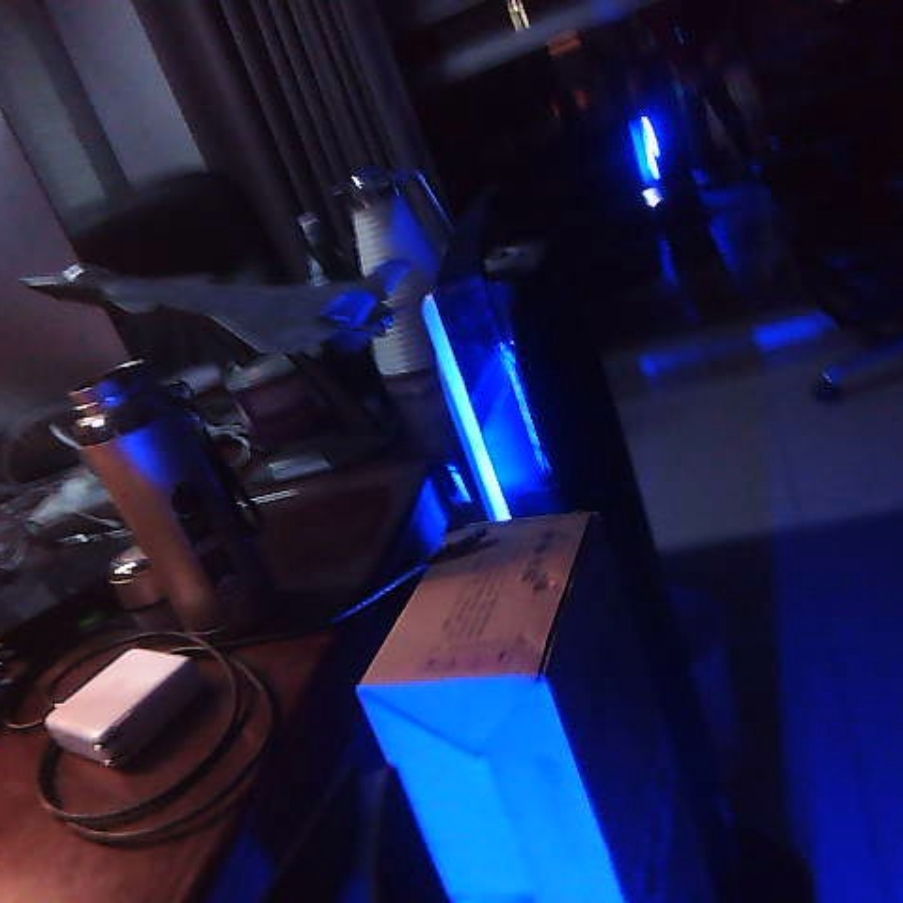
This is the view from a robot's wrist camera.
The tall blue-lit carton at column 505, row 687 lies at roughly 44.6 centimeters from the camera.
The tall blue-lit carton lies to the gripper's right.
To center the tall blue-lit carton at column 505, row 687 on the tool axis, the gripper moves 3.2 centimeters to the right and 25.8 centimeters down.
